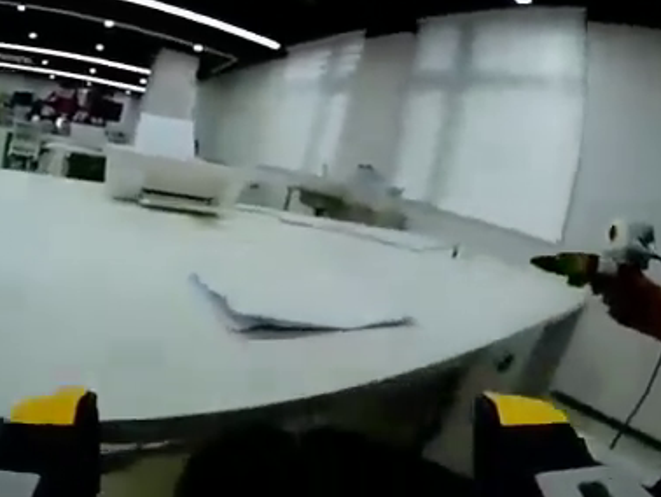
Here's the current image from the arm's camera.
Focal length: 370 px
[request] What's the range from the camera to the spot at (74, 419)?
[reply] 70 millimeters
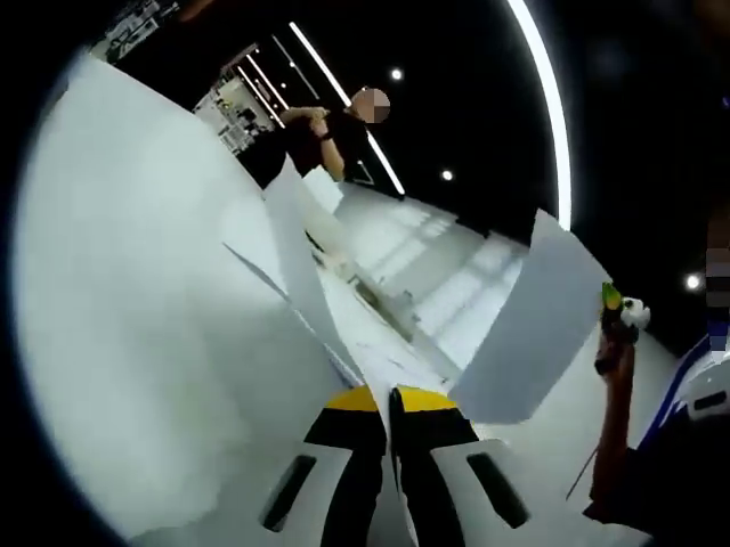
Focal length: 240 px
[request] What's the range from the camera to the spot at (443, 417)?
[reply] 77 millimeters
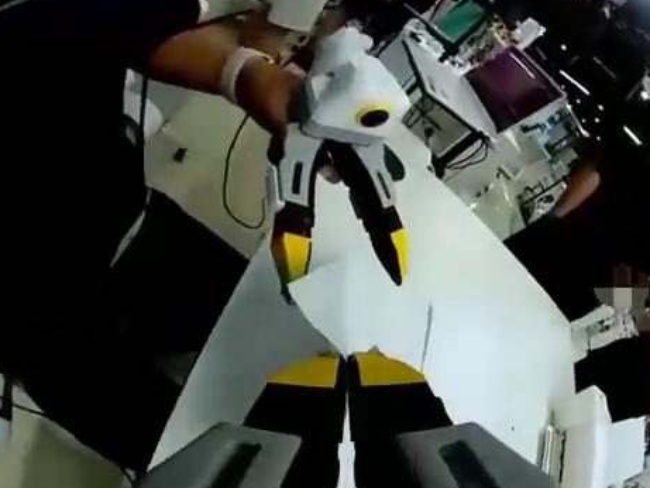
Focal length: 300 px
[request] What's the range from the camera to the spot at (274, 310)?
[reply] 313 millimeters
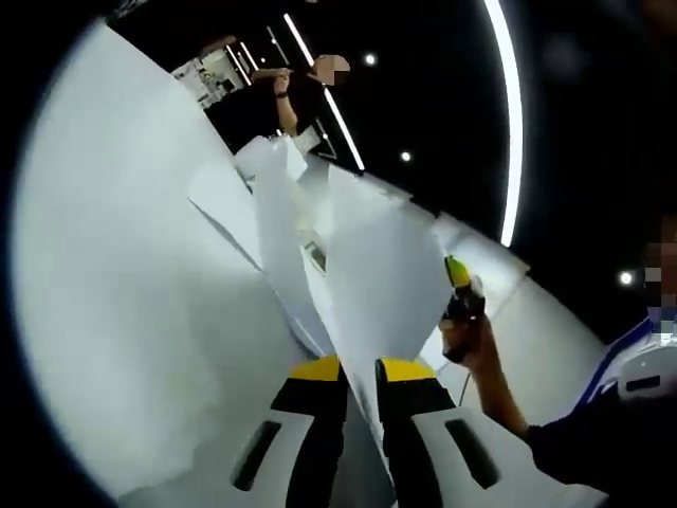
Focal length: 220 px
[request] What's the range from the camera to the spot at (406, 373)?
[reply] 87 millimeters
